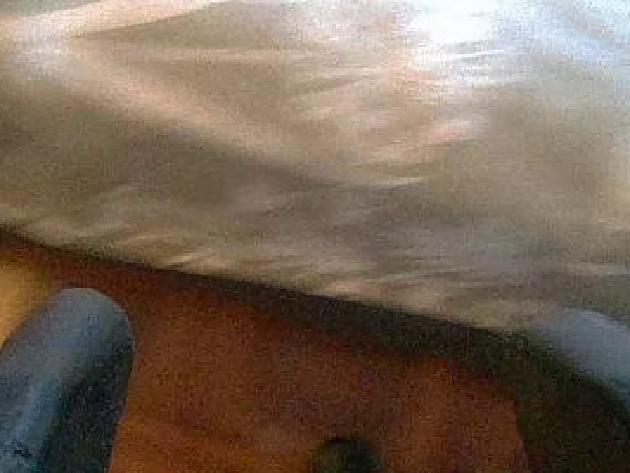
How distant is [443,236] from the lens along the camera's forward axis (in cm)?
33.4

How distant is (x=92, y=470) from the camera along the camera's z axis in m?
0.077

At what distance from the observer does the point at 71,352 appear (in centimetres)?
7.7

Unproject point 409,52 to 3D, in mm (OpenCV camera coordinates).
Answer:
(37, -72, 284)

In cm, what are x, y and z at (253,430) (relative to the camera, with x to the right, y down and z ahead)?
(-6.0, 18.7, 65.6)

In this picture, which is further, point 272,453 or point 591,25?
point 272,453

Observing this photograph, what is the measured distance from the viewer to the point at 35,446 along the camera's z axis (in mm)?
62

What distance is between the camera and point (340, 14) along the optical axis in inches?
11.09

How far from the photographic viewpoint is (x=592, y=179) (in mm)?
298

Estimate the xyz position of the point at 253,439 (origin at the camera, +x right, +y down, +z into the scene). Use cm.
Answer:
(-6.0, 19.5, 65.5)

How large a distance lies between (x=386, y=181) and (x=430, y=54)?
0.053m

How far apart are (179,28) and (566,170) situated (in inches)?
6.61

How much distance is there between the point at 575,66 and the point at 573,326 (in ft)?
0.725

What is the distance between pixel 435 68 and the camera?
0.936 feet

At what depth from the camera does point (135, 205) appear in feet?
1.231

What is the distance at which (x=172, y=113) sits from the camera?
0.957 feet

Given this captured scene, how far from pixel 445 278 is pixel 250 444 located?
1.131ft

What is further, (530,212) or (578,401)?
(530,212)

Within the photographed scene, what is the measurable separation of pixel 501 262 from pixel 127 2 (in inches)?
8.19

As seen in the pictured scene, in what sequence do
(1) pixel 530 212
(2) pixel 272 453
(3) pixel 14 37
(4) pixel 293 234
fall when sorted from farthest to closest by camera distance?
(2) pixel 272 453
(4) pixel 293 234
(1) pixel 530 212
(3) pixel 14 37

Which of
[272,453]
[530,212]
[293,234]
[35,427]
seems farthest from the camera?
[272,453]

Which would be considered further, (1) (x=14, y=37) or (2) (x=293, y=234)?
(2) (x=293, y=234)
